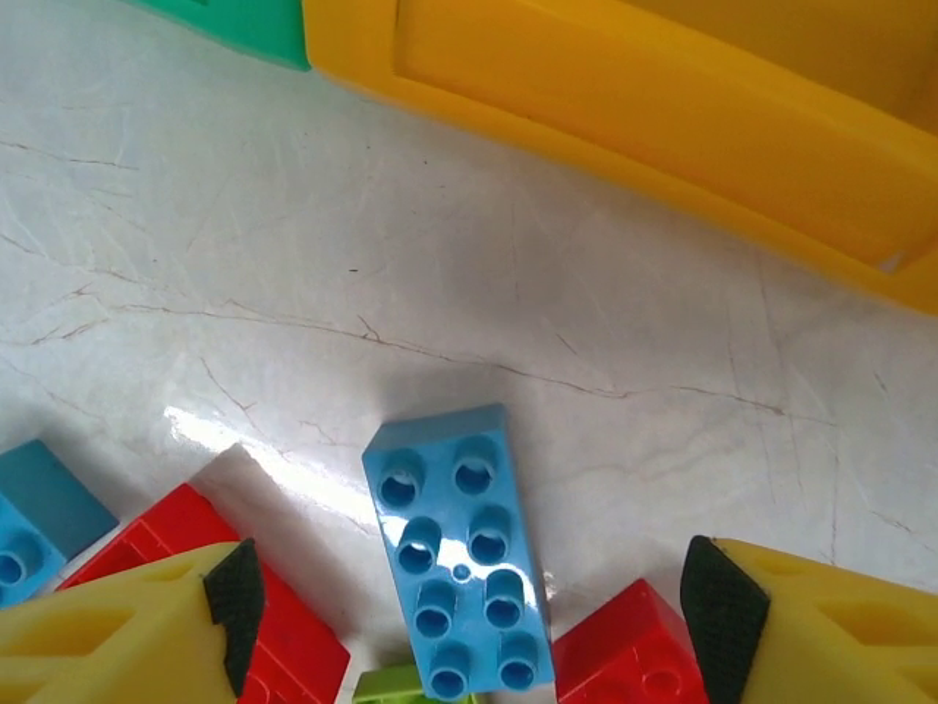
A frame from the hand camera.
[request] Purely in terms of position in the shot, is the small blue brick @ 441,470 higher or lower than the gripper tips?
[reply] higher
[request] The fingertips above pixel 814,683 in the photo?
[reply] yes
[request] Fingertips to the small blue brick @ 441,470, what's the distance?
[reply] 33 millimeters
